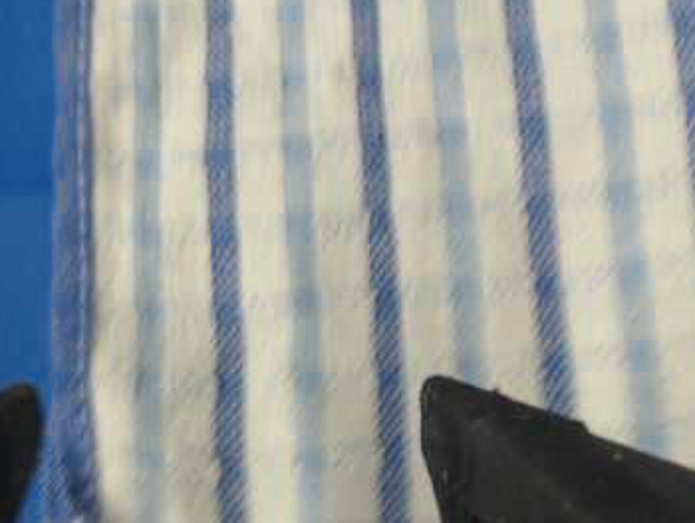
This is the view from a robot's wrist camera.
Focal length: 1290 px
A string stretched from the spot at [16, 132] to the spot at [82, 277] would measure 3.2cm.
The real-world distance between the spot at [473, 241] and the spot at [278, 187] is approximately 3.4cm.
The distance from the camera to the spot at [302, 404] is 21.5cm.
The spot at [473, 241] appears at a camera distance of 22.0cm.
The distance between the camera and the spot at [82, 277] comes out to 22.3cm.
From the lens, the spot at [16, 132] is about 23.5cm away.
